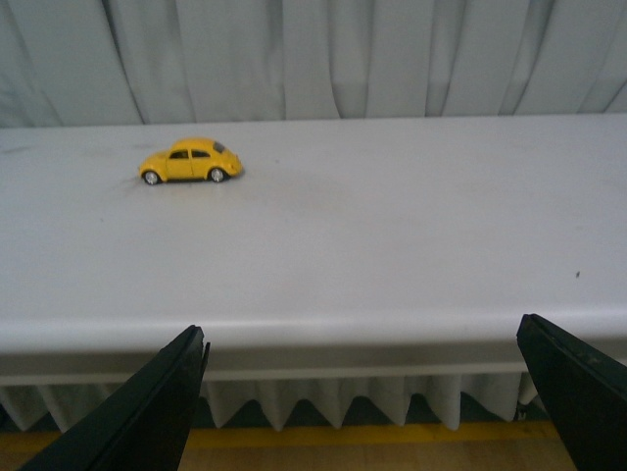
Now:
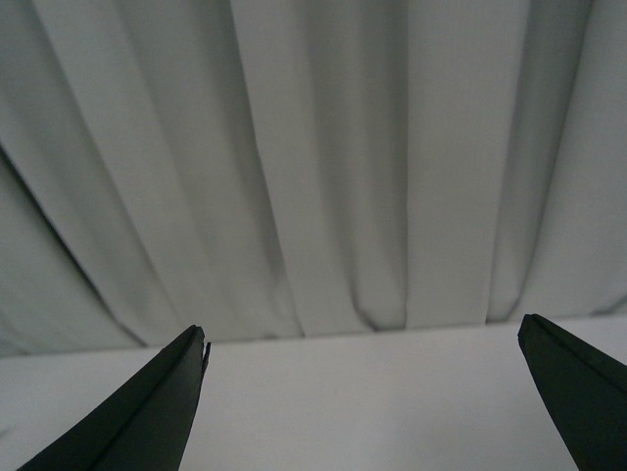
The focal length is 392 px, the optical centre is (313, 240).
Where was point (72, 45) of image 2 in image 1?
out of view
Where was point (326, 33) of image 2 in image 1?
out of view
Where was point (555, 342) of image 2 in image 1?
on the gripper
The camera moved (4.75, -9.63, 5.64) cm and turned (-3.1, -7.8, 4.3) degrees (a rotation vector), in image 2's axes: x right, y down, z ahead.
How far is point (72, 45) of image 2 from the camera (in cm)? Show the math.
Match in image 1: out of view, so can't triangulate
Depth ≈ 26.7 cm
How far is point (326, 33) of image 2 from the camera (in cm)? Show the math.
Match in image 1: out of view, so can't triangulate
Depth ≈ 26.0 cm
